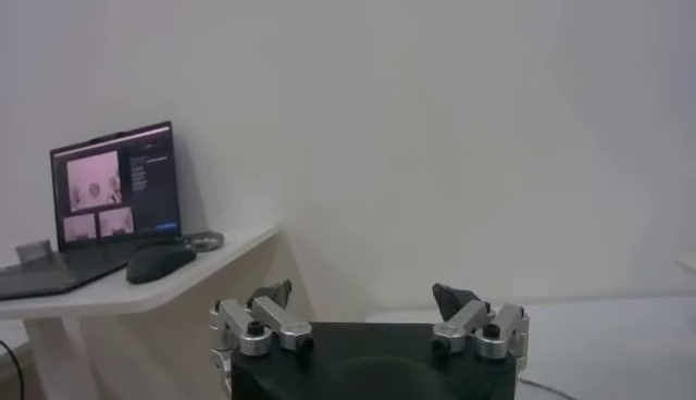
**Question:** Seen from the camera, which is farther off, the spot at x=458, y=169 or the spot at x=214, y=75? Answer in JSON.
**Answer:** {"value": "spot at x=214, y=75"}

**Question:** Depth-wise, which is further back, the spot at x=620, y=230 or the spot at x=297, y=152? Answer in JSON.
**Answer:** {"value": "spot at x=297, y=152"}

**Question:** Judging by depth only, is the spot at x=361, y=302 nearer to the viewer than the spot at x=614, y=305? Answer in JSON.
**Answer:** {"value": false}

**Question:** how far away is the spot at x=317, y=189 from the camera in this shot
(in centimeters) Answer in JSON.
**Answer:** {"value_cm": 72.6}

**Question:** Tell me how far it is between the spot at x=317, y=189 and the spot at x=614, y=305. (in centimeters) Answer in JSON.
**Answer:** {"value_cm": 55.1}

